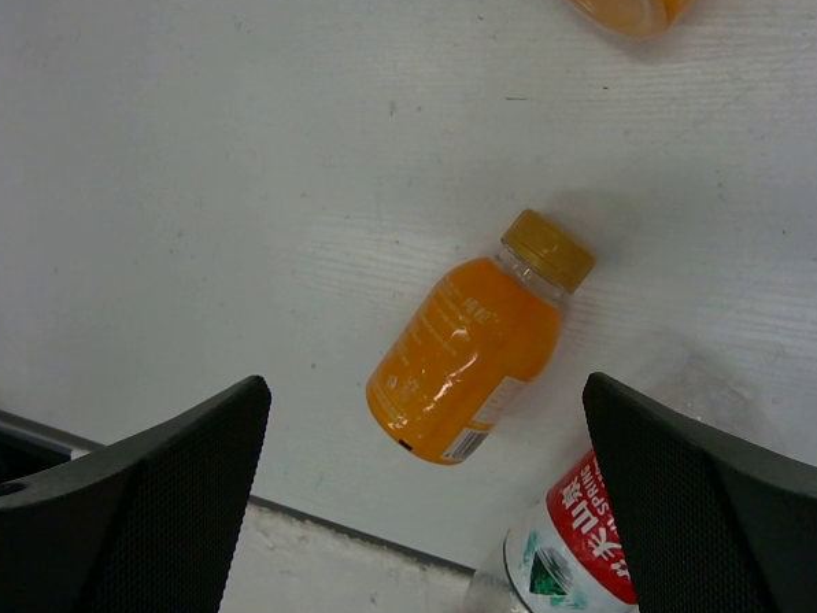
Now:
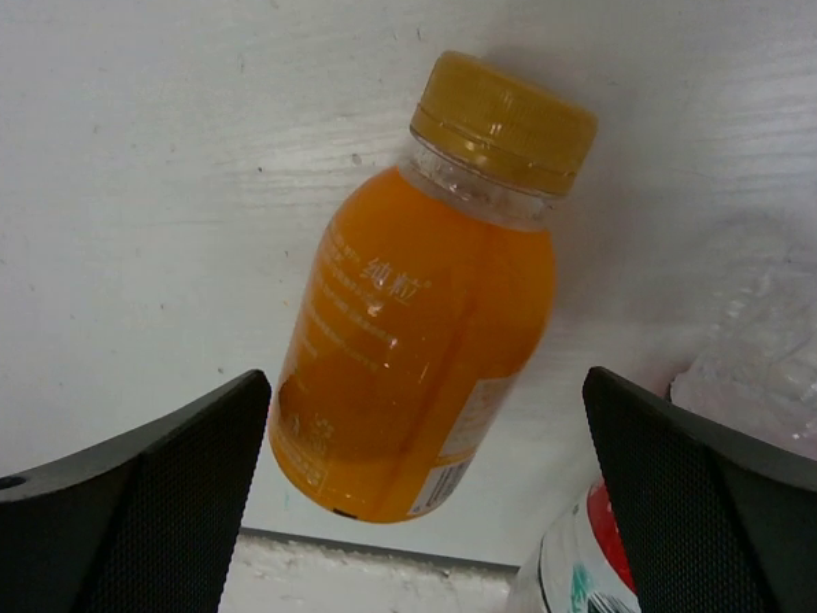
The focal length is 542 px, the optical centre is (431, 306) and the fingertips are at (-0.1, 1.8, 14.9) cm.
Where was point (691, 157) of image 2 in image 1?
[642, 292]
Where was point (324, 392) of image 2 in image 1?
[419, 364]
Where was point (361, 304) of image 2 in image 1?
[457, 318]
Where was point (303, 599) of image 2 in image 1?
[300, 577]
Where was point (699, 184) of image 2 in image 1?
[644, 308]
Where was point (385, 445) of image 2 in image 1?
[445, 402]
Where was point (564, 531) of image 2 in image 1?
[526, 516]
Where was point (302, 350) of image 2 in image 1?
[410, 340]
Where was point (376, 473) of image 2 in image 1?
[433, 419]
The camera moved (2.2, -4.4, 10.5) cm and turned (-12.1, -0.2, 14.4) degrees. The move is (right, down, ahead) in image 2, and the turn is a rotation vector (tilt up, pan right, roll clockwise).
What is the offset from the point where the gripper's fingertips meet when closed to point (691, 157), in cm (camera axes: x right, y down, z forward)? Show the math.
Same point in image 1: (642, 292)
Lens distortion: small
With the camera's turn undone = (642, 292) rotated by (12.1, 0.2, -14.4) degrees = (627, 121)
Disparity in x = 627 − 691 = -64 px
Pixels from centre = 627 − 431 = 196 px
Depth = (focal length × move right − pixels from centre × move ahead) ÷ disparity = (542 × 2.2 − 196 × 10.5) ÷ (-64) = (1192.4 − 2058) ÷ (-64) = -865.6 ÷ (-64) = 13.5 cm
Right of the camera = (x − centre x) × depth ÷ focal length = (691 − 431) × 13.5 ÷ 542 = 6.5 cm
Down from the camera = (y − centre y) × depth ÷ focal length = (157 − 306) × 13.5 ÷ 542 = -3.7 cm
From the fingertips = (right, down, depth) − fingertips = (6.5, -3.7, 13.5) − (-0.1, 1.8, 14.9) = (6.6, -5.5, -1.4) cm
Between the fingers? no
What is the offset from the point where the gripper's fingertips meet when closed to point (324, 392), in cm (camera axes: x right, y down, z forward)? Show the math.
Same point in image 1: (419, 364)
Lens distortion: small
With the camera's turn undone = (419, 364) rotated by (12.1, 0.2, -14.4) degrees = (421, 251)
Disparity in y = 251 − 392 = -141 px
Pixels from centre = 251 − 306 = -55 px
Depth = (focal length × move down − pixels from centre × move ahead) ÷ disparity = (542 × (-4.4) − (-55) × 10.5) ÷ (-141) = (-2384.8 − (-577.5)) ÷ (-141) = -1807.3 ÷ (-141) = 12.8 cm
Right of the camera = (x − centre x) × depth ÷ focal length = (324 − 431) × 12.8 ÷ 542 = -2.5 cm
Down from the camera = (y − centre y) × depth ÷ focal length = (392 − 306) × 12.8 ÷ 542 = 2.0 cm
From the fingertips = (right, down, depth) − fingertips = (-2.5, 2.0, 12.8) − (-0.1, 1.8, 14.9) = (-2.4, 0.2, -2.1) cm
Between the fingers? maybe
